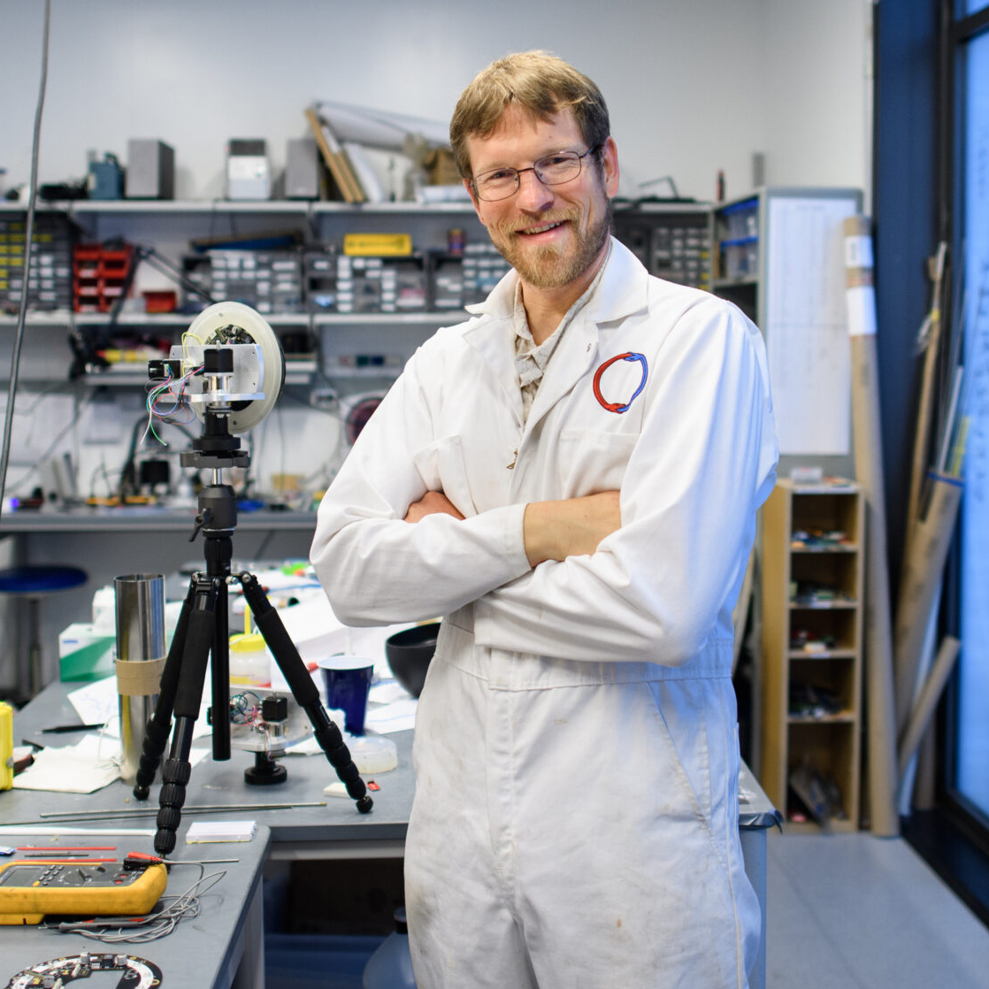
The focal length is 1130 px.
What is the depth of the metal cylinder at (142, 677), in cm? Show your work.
Edges: (130, 573), (133, 779)
Real span ≈ 29.4 cm
Apparent span = √((133 - 130)² + (779 - 573)²) = 206 px
Depth = focal length × real span / apparent span = 1130 × 29.4 / 206 = 161.3 cm
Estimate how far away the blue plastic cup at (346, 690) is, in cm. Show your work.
Edges: (349, 655), (349, 734)
Real span ≈ 12.9 cm
Apparent span = 734 - 655 = 79 px
Depth = focal length × real span / apparent span = 1130 × 12.9 / 79 = 184.5 cm
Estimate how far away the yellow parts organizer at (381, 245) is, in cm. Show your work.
Edges: (341, 244), (413, 245)
Real span ≈ 27.5 cm
Apparent span = √((413 - 341)² + (245 - 244)²) = 72 px
Depth = focal length × real span / apparent span = 1130 × 27.5 / 72 = 431.6 cm
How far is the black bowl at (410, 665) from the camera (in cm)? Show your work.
Edges: (431, 623), (413, 698)
Real span ≈ 12.5 cm
Apparent span = √((431 - 413)² + (698 - 623)²) = 77 px
Depth = focal length × real span / apparent span = 1130 × 12.5 / 77 = 183.4 cm
